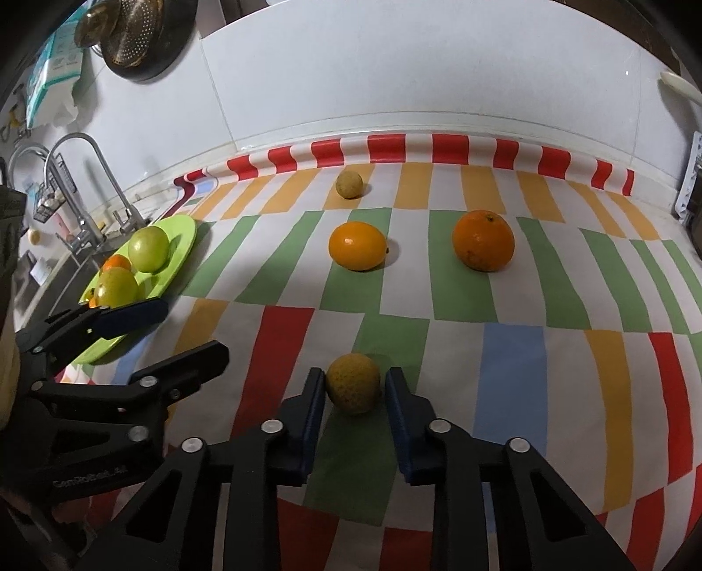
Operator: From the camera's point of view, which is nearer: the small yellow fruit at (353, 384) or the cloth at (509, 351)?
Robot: The small yellow fruit.
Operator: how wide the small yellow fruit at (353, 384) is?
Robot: 2.3 cm.
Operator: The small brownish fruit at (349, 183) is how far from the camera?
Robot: 23.7 cm.
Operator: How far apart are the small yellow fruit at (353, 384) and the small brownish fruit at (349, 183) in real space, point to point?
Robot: 19.5 cm.
